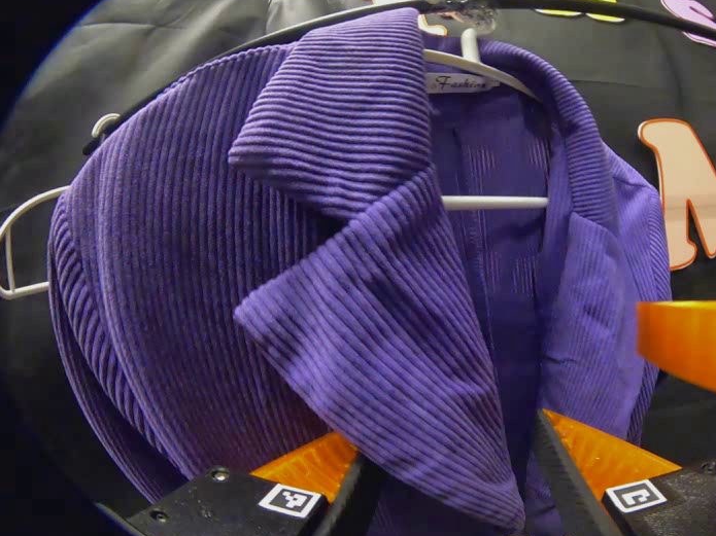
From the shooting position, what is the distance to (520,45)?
392mm

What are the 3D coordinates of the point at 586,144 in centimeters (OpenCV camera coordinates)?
(11.9, -8.0, 13.6)

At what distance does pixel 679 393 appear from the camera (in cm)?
35.8

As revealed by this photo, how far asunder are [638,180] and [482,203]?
0.510 ft

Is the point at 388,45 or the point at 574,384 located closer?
the point at 388,45

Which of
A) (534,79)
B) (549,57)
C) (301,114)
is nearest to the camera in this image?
(301,114)

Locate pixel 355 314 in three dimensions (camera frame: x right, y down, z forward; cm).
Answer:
(-0.1, 1.4, 8.6)

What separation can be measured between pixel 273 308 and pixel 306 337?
0.01 metres

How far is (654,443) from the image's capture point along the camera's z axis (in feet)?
1.28

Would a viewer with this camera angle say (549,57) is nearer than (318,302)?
No

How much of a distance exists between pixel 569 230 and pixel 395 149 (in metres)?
0.13

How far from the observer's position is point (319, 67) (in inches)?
3.46

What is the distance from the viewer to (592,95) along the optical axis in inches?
13.74

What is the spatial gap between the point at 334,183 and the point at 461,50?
14.2cm

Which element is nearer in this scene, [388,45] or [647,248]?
[388,45]

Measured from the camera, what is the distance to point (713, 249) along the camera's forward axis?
11.59 inches

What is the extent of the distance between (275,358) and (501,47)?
0.20 metres

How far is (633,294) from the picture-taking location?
0.15 metres

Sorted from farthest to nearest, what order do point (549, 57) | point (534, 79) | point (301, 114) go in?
point (549, 57), point (534, 79), point (301, 114)

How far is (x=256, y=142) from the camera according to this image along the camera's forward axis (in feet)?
0.27

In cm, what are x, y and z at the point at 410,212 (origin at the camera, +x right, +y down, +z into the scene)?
(1.5, -1.8, 9.3)

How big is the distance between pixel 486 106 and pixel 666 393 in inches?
25.78

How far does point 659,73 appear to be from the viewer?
281 mm
